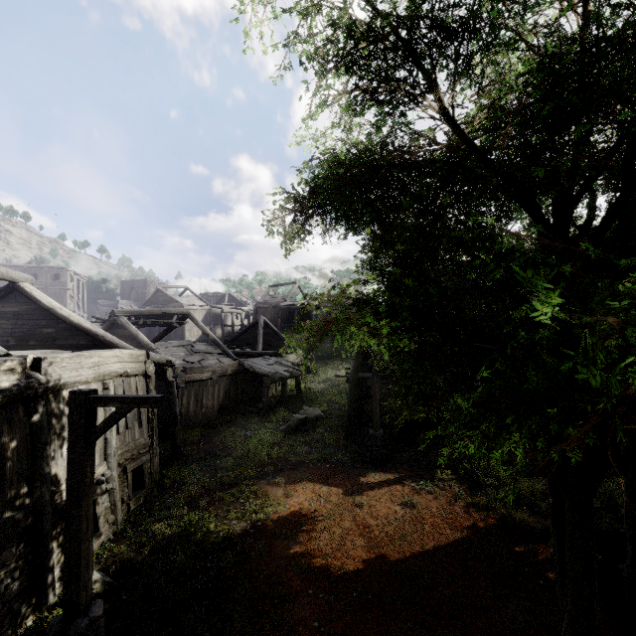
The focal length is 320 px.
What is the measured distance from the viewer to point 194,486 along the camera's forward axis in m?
11.3

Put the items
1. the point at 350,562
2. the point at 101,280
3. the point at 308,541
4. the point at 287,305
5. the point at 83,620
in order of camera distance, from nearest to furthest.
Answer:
the point at 83,620, the point at 350,562, the point at 308,541, the point at 287,305, the point at 101,280

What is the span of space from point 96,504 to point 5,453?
325 centimetres

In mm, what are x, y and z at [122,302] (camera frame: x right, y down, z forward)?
(-34579, -2728, 56312)

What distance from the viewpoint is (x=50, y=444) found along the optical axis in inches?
275

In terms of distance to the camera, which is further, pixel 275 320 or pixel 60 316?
pixel 275 320

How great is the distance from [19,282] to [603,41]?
1568cm

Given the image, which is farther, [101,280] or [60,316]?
[101,280]

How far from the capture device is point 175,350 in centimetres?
1795

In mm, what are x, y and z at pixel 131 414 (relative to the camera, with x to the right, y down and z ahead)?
(-5983, 3111, 10211)

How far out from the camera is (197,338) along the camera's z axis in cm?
4538

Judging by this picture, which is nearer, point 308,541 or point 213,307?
point 308,541

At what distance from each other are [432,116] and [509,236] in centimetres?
179

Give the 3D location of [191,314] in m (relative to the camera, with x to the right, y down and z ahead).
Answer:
(-8.83, -0.24, 22.17)

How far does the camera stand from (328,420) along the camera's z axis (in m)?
18.3

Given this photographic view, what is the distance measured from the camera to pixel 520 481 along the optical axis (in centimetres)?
1106

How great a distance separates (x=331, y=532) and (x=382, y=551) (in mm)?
1462

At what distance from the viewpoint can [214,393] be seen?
18750 mm

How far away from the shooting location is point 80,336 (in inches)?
440

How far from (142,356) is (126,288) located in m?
59.3

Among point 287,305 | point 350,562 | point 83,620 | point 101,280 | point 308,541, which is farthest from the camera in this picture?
point 101,280

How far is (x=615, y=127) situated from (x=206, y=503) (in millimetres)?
12420

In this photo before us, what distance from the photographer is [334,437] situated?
15297 mm
